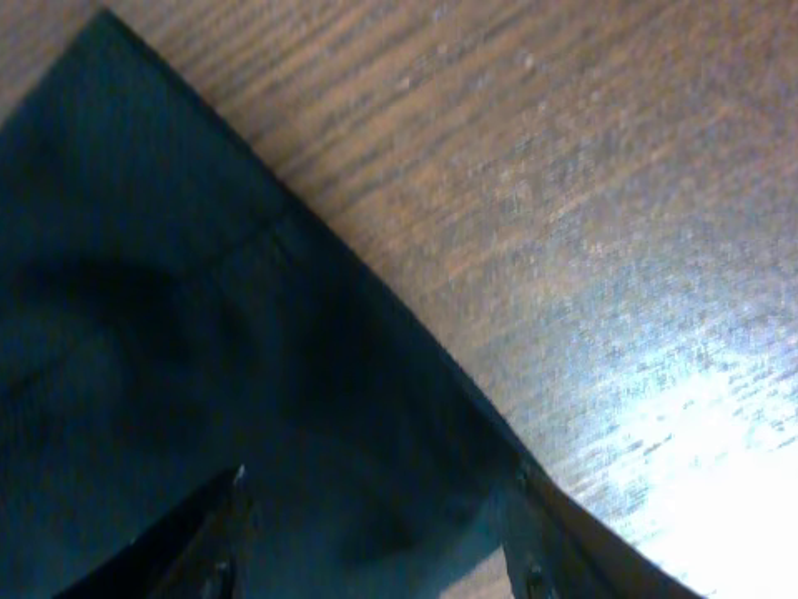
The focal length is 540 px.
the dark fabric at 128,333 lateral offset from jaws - left 2 in
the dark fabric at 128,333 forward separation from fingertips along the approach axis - 1 in
